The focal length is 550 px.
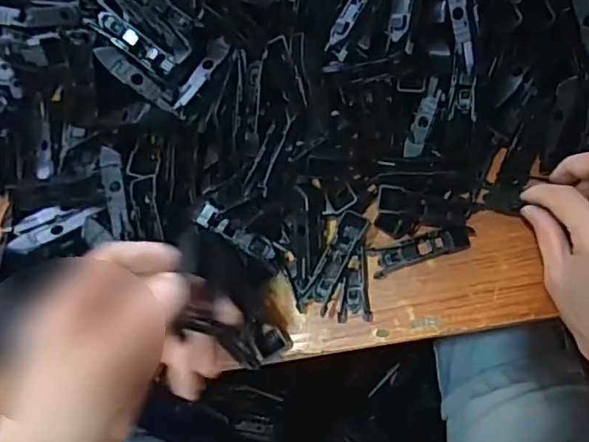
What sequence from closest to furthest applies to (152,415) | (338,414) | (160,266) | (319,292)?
(160,266)
(319,292)
(338,414)
(152,415)

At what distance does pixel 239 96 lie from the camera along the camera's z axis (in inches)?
14.59

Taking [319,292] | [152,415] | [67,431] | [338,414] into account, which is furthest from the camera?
[152,415]

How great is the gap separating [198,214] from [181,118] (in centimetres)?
6.5

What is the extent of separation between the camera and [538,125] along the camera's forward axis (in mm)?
355

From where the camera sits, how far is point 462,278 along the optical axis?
0.366 meters

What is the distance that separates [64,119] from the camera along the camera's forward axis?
1.342 ft

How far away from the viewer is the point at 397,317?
36.8 centimetres

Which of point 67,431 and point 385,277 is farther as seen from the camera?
point 385,277

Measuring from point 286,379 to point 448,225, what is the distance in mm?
494

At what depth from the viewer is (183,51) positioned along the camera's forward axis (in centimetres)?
37.2

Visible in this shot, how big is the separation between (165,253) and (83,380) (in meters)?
0.065

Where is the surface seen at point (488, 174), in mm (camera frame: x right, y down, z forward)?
(137, -33, 373)

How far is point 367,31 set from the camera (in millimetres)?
338

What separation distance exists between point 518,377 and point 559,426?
4.9cm

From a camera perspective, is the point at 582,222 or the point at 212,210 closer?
the point at 582,222

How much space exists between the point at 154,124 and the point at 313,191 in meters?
0.115

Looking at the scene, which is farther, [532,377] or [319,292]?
[532,377]

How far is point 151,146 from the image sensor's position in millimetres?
387

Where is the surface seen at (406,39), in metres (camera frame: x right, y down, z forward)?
(0.069, -0.113, 0.329)

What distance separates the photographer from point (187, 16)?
14.35 inches

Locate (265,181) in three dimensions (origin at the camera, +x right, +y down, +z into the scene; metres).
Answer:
(-0.017, -0.025, 0.347)

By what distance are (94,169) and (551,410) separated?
39.6cm
